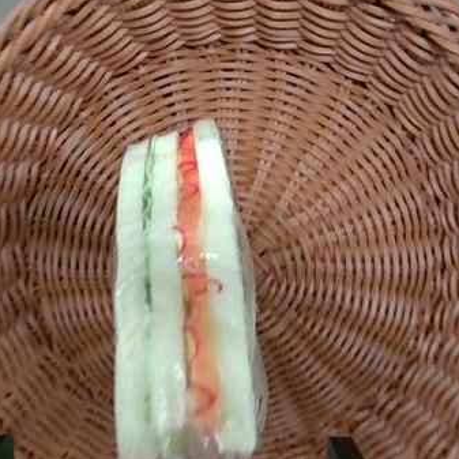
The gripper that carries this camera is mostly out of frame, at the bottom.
What left-right and up-down translation of the end effector aligns it with the sandwich, leaving depth alone? Reply in plain English.
Answer: 0.0 inches to the right and 1.4 inches up in the gripper's frame.
camera to the basket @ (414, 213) distance pls
Tell me briefly.
Answer: 10.4 inches, roughly.
gripper pushed 4 inches where it points... still short of the sandwich? (Y/N)
Answer: N
how far is the basket off the gripper centerline, left or right? Tell me briefly.
Answer: 4.5 inches to the right, more or less.
